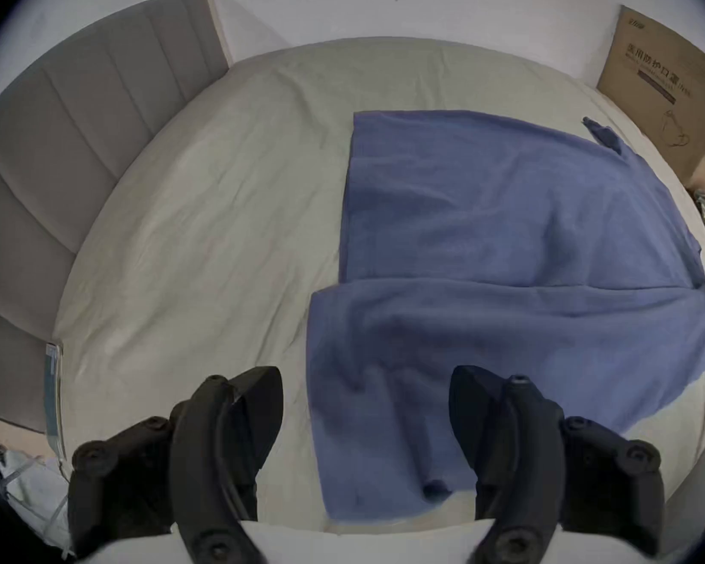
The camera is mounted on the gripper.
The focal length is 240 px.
The estimated depth of point (406, 182) from the camera is 196 millimeters.
From the shirt seen at (486, 247) to point (526, 394) it is 126 millimeters.
Looking through the camera, the shirt seen at (486, 247) is about 163 millimeters away.
Along the camera's viewing axis, point (386, 395) is 130 millimeters out.
Relative to the camera, point (431, 306) sits at a depth of 148 millimeters.
Comparing how far point (216, 361) and point (526, 394) are from the camera, the nearer is point (526, 394).
Point (180, 261) appears at a camera distance of 188 millimeters.
Point (466, 179) sits 193 millimeters from the camera.
